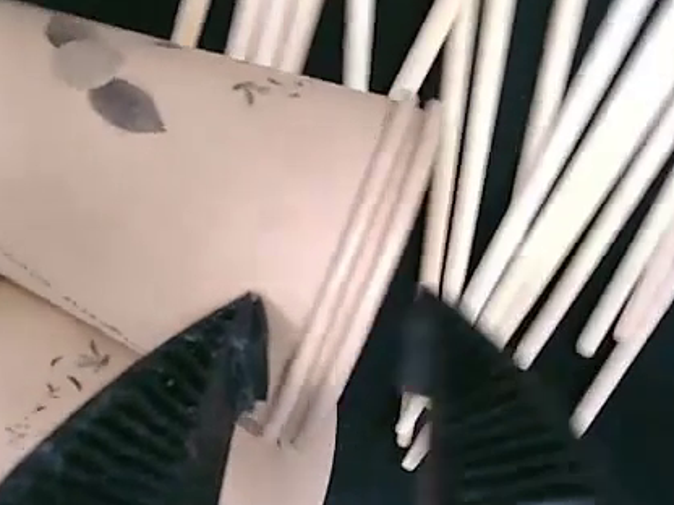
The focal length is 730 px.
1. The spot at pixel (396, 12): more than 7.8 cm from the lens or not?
Yes
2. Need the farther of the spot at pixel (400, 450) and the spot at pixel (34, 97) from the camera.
The spot at pixel (400, 450)
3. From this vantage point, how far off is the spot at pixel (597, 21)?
17.4 cm
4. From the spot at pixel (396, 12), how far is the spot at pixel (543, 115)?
4.5 cm
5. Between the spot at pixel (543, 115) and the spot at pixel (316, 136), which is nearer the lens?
The spot at pixel (316, 136)
